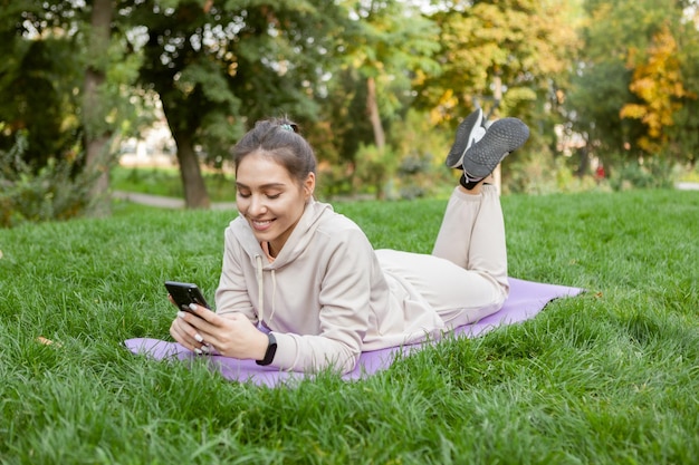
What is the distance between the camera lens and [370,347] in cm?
276

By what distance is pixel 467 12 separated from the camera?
22.0m

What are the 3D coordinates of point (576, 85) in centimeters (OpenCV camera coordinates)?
(1028, -667, 2811)

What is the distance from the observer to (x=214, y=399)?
206 centimetres

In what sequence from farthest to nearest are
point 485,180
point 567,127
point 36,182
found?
1. point 567,127
2. point 36,182
3. point 485,180

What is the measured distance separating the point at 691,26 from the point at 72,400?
27.4 metres

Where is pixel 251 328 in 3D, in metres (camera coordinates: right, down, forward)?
(-0.36, 0.35, 2.28)

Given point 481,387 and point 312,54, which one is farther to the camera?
point 312,54

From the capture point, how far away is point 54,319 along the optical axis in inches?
120

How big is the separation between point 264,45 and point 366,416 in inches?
528

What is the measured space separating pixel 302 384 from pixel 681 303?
2369 mm

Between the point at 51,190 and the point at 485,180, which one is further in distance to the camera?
the point at 51,190

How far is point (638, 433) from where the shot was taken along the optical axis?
188 cm

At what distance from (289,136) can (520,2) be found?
20.8 meters

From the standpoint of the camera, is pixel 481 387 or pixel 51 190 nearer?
pixel 481 387

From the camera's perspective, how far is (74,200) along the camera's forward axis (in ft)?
31.2

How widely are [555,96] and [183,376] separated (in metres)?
32.8

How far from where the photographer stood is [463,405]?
208cm

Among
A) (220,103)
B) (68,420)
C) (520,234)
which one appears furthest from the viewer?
(220,103)

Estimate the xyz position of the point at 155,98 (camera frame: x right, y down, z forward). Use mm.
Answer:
(-4891, -3383, 15688)

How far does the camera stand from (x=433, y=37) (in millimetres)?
19500

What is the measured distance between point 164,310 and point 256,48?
39.0 ft

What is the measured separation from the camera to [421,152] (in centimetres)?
2442
